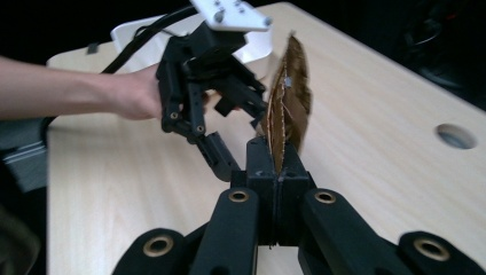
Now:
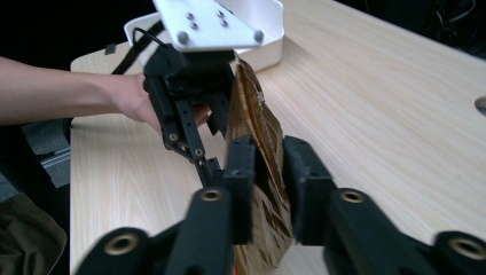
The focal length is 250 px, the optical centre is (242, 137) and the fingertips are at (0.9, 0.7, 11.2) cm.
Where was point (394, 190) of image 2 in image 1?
[366, 208]
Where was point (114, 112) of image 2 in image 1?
[104, 111]
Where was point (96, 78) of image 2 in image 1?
[89, 76]
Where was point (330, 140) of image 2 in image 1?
[310, 157]
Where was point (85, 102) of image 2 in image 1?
[76, 100]
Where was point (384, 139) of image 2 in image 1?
[358, 158]
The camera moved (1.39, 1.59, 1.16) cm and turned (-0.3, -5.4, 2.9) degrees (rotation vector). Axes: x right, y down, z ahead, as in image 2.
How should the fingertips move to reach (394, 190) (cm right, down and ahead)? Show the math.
Match in image 1: (366, 208)
Lens distortion: small
With the camera's turn undone = (366, 208) rotated by (0.3, 5.4, -2.9) degrees = (400, 203)
Disparity in y = 203 − 190 = 13 px
Pixels from centre = 203 − 137 = 66 px
Depth = (focal length × move down − pixels from centre × move ahead) ÷ disparity = (250 × 1.59 − 66 × 1.16) ÷ 13 = (397.5 − 76.56) ÷ 13 = 320.94 ÷ 13 = 24.7 cm
Right of the camera ≈ 15.2 cm
Down from the camera ≈ 5.3 cm
From the fingertips = (right, down, depth) − fingertips = (15.2, 5.3, 24.7) − (0.9, 0.7, 11.2) = (14.3, 4.6, 13.5) cm
Is that point where the fingertips would close? no
